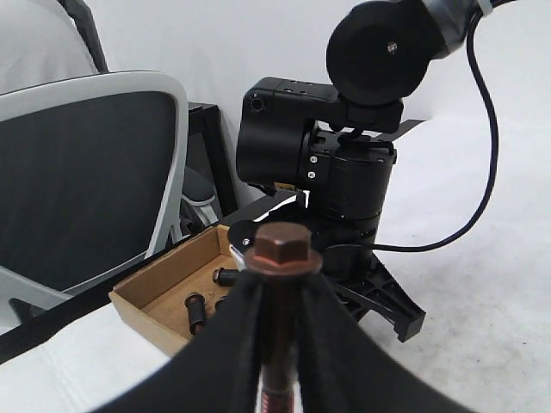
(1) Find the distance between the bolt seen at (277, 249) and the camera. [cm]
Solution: 10.1cm
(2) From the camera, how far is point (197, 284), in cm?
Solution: 50.2cm
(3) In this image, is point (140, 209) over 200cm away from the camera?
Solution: No
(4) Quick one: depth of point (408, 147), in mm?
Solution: 773mm
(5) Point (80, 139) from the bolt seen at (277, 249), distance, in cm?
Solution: 65.8cm
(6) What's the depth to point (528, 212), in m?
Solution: 0.508m
